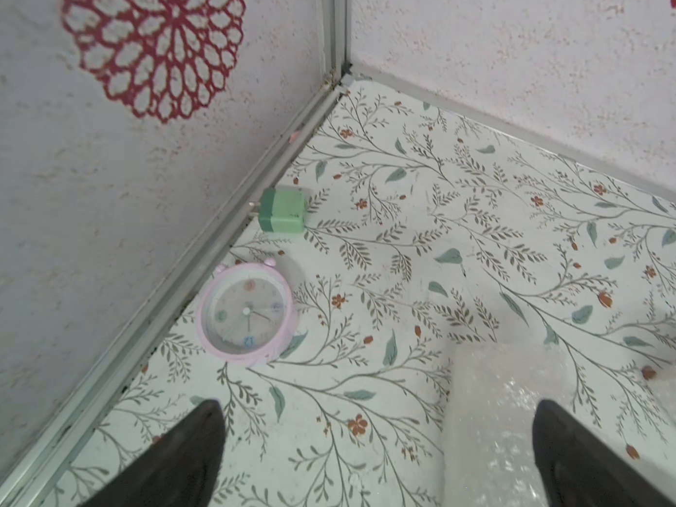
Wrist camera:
The camera is separated from the small green block by 35 cm.
From the image, the width of the small green block is estimated at 5 cm.
